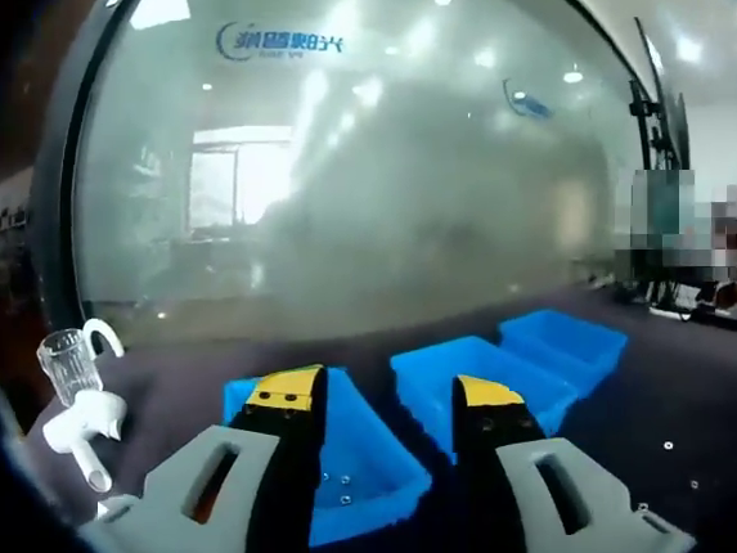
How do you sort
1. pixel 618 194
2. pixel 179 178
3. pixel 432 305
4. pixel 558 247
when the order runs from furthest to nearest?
1. pixel 618 194
2. pixel 558 247
3. pixel 432 305
4. pixel 179 178

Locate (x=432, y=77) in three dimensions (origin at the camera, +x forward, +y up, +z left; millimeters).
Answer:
(429, 395, -121)

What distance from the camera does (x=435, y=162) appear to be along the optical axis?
0.472m

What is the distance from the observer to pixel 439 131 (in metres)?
0.461

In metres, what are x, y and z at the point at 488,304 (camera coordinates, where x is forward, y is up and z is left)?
(0.588, -0.067, -0.274)

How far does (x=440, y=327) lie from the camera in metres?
0.489

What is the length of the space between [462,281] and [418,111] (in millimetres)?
354

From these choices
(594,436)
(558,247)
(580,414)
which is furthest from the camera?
(558,247)

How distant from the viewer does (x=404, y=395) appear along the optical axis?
0.856ft

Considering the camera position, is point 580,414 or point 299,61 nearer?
point 580,414

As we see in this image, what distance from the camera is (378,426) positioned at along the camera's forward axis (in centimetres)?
18.2

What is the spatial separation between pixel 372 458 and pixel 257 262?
330 mm

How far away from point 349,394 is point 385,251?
0.953ft

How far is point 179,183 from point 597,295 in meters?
0.961

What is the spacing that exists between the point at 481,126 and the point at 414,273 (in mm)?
354

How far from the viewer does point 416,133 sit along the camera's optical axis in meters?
0.446

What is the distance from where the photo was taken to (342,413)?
231 mm

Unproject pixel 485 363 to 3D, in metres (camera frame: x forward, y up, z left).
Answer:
(0.286, -0.103, -0.133)

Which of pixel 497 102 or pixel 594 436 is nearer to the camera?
pixel 594 436

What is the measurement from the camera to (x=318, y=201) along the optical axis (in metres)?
0.418

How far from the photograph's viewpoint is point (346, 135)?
407 mm

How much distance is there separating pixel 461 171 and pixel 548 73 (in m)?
0.572

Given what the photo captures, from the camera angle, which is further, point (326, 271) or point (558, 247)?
point (558, 247)
